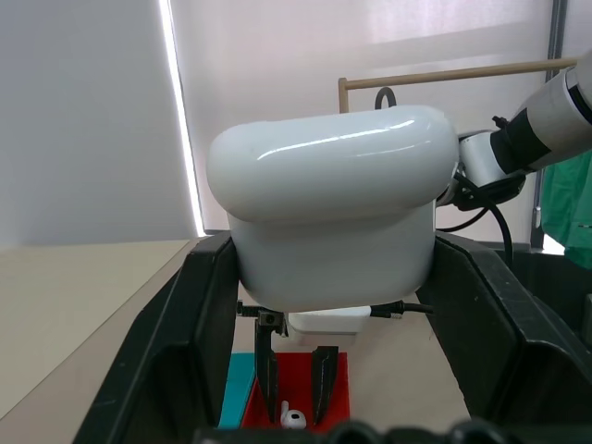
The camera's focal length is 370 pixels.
Q1. How much more depth does pixel (550, 100) have than the case at (332, 212)?
A1. 20.5 cm.

Q2. How far does pixel (375, 268) lie from the point of view of this shot?
A2. 8.8 cm.

Q3. What is the Euclidean distance between pixel (285, 251) and the case at (332, 212)?
A3. 1.7 cm.

Q4. Estimate, in the real 3D scene, the distance from pixel (550, 100) to pixel (246, 205).
A4. 30.8 cm.

Q5. Say whether pixel (285, 251) is located less than 4 cm from the camera that shot this.
A5. No.

Q6. For the log: distance between pixel (320, 295) and pixel (339, 408)?
A6. 20.6 cm.

Q7. Is pixel (246, 205) further away from the camera than pixel (339, 408)?
A7. No.

